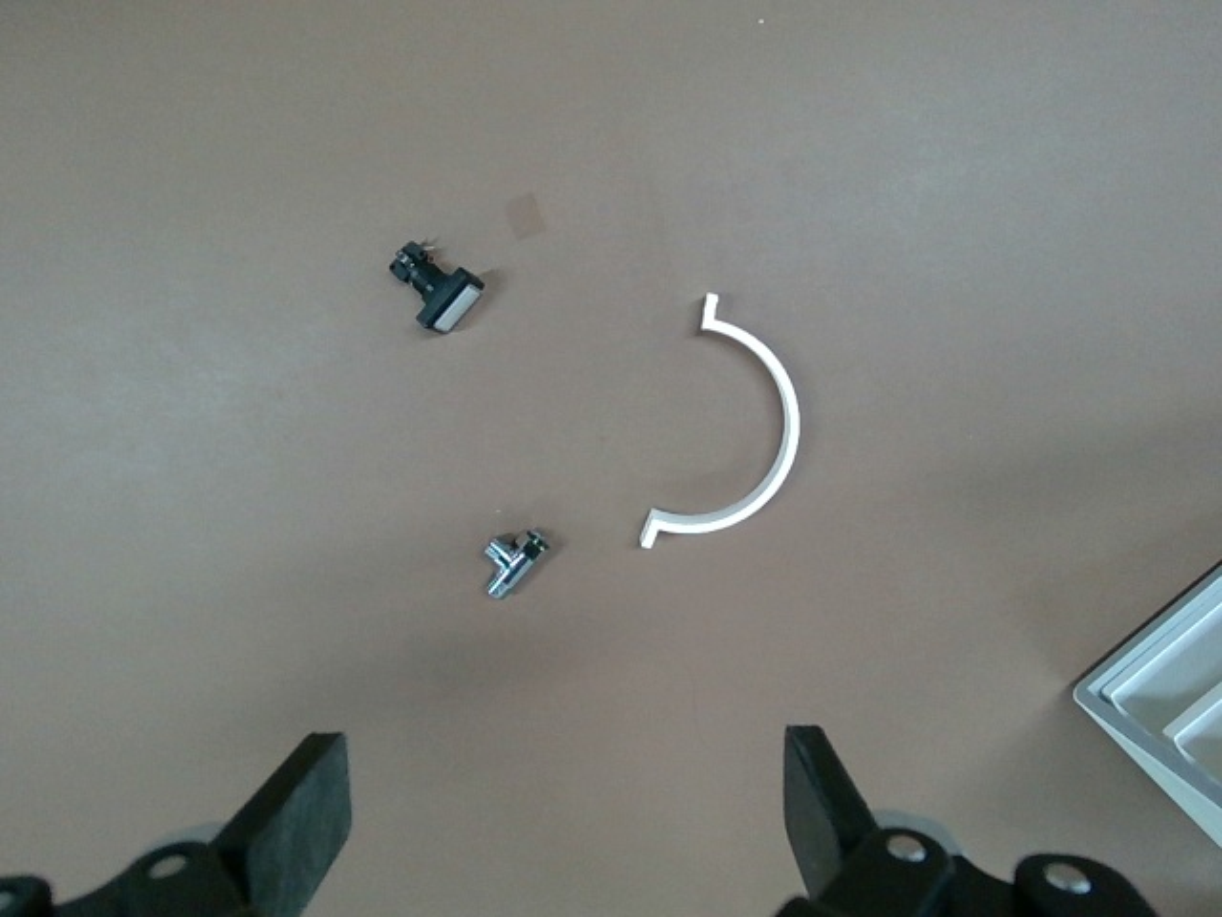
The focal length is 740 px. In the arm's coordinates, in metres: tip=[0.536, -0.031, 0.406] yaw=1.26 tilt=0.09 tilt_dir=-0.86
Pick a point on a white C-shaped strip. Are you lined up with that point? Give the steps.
White C-shaped strip: pixel (697, 524)
Where the gripper would land: (629, 459)
Error right in the picture ≈ 0.051 m
Error up in the picture ≈ -0.049 m
Picture right, in the arm's axes = (cos(yaw), sin(yaw)) = (cos(1.26), sin(1.26)) = (0.306, 0.952)
Picture up, in the arm's axes = (-sin(yaw), cos(yaw)) = (-0.952, 0.306)
Move = error right × picture right + error up × picture up = 0.051 × (0.306, 0.952) + (-0.049) × (-0.952, 0.306) = (0.062, 0.034) m
Target = tip + move = (0.536, -0.031) + (0.062, 0.034) = (0.598, 0.003) m
Length of the move = √(0.062² + 0.034²) = 0.071 m
Lined up (within 0.02 m)? 0.071 ≥ 0.02, so no
